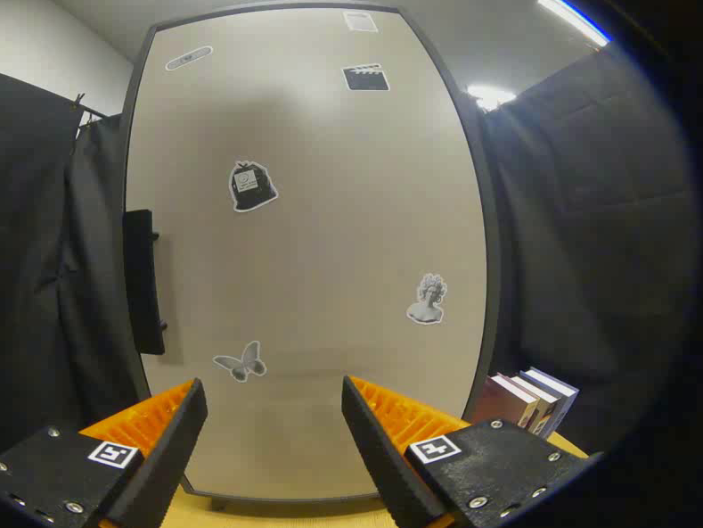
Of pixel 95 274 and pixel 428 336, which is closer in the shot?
pixel 428 336

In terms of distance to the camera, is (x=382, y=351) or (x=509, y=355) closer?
(x=382, y=351)

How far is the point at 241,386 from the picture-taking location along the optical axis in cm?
24.9

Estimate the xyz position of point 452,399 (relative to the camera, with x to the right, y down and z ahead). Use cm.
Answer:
(12.4, 17.0, 28.6)

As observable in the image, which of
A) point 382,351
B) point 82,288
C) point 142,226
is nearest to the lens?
point 142,226

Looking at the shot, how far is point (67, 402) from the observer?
2.005ft

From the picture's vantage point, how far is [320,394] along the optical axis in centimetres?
26.2

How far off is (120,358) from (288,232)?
106.8 cm

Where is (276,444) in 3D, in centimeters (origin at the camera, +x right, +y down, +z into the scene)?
(-6.7, 23.2, 26.0)

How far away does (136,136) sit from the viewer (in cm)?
21.9

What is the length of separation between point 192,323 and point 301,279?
0.375 feet

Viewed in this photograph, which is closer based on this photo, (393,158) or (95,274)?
(393,158)

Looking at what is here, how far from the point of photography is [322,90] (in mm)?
247

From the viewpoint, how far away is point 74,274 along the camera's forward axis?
76.9cm

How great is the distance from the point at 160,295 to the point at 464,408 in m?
0.364

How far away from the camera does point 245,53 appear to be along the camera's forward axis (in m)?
0.231

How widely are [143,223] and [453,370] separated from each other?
0.348 meters

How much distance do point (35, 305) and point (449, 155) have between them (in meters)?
1.332

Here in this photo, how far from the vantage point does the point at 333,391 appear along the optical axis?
0.865ft

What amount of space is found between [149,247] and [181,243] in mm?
32

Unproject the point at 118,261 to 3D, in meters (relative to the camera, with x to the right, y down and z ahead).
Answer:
(-0.212, -0.002, 0.207)

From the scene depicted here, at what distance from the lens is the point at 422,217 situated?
0.267 m

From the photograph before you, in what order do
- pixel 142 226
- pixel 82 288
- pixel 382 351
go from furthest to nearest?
pixel 82 288
pixel 382 351
pixel 142 226
